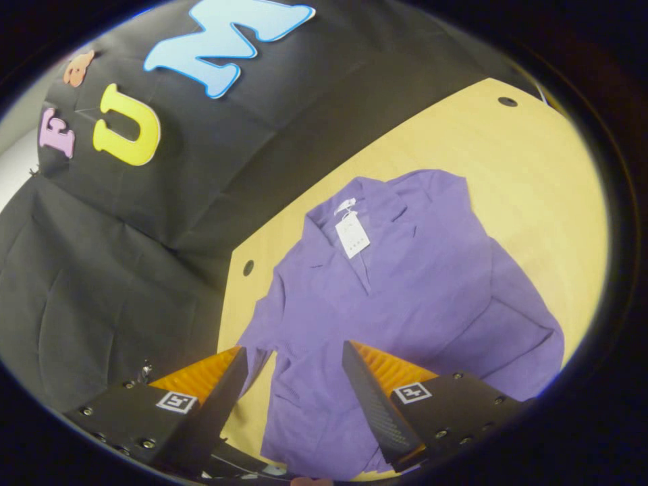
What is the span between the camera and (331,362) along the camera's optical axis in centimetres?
27.6

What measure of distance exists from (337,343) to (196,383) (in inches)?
9.64

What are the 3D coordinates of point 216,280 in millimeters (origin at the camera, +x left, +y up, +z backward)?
(507, -204, -927)

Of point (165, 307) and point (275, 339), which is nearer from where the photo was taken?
point (275, 339)

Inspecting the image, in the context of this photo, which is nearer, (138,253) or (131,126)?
(131,126)

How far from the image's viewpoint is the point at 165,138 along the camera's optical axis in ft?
1.356

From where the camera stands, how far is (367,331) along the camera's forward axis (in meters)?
0.264

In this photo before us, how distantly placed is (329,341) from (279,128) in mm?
519

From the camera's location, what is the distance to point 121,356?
46.9 cm

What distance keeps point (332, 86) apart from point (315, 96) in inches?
1.92

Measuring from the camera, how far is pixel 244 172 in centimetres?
54.8

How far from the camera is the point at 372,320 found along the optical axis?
0.268m

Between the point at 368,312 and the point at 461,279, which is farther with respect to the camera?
the point at 368,312

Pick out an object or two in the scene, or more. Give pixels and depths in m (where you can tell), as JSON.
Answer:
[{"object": "purple collared garment", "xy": [406, 283], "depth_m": 0.260}, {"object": "light wooden table", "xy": [528, 169]}, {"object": "white tag", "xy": [353, 235], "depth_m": 0.383}]

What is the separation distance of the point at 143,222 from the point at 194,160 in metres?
0.454

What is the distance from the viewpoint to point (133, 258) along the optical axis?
2.242 feet

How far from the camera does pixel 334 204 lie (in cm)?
45.5

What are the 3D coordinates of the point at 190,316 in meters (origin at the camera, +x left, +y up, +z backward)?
(0.572, -0.369, -0.772)
